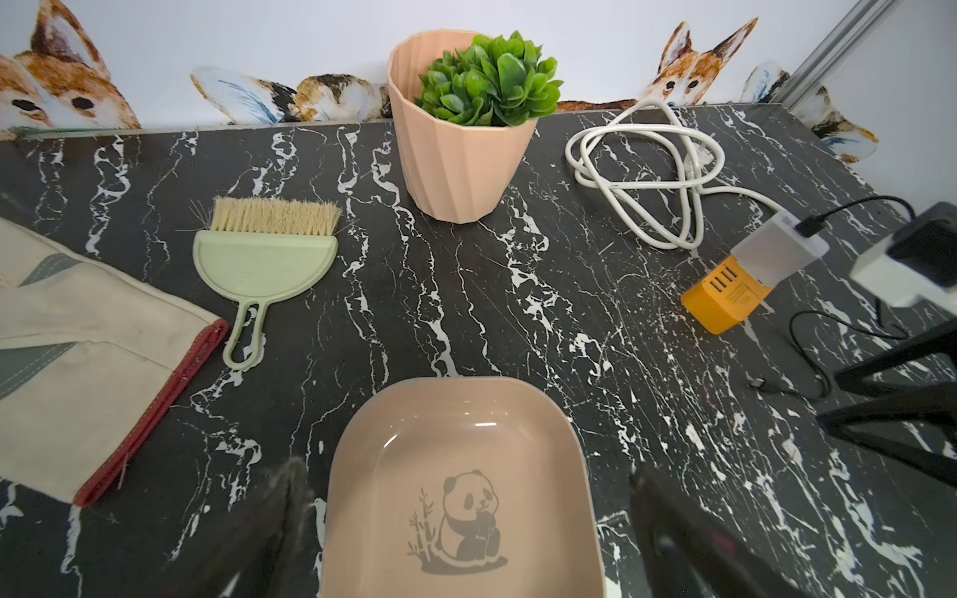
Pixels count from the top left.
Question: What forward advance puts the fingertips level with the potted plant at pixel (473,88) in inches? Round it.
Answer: 9

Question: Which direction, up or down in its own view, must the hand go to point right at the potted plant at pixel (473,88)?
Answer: up

